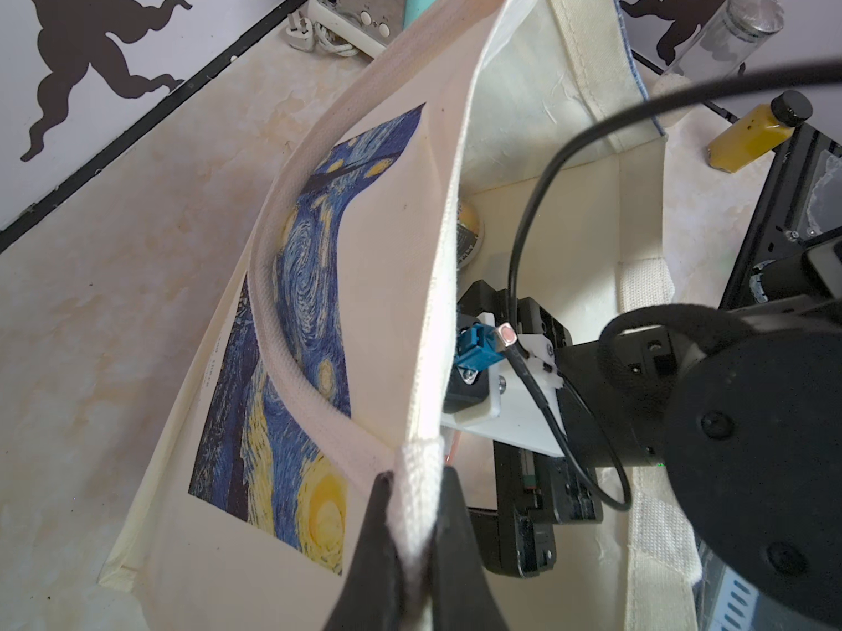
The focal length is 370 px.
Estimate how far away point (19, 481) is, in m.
0.329
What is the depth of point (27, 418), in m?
0.344
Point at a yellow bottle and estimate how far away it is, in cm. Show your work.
Location: (763, 129)
Opposite edges: (747, 114), (769, 149)
Span in the image = sqrt((769 - 747)^2 + (149 - 114)^2) = 41 px
Physical span ≈ 5.4 cm
Depth = focal length * physical span / span in the image = 370 * 5.4 / 41 = 48.7 cm
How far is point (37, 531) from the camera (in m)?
0.320
